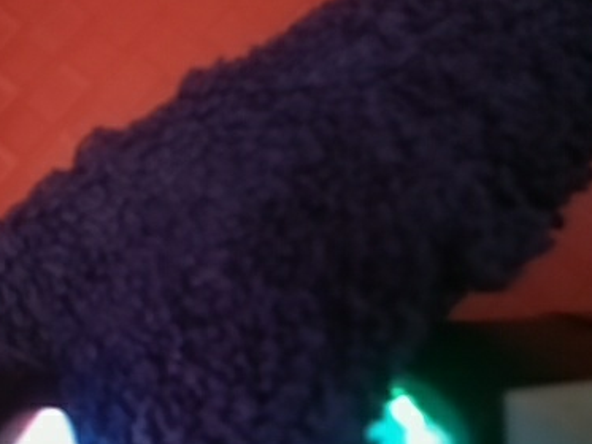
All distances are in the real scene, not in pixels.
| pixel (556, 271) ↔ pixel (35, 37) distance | 8.7 cm |
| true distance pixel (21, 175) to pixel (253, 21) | 4.3 cm |
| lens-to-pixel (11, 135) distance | 7.5 cm |
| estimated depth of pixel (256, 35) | 8.0 cm |
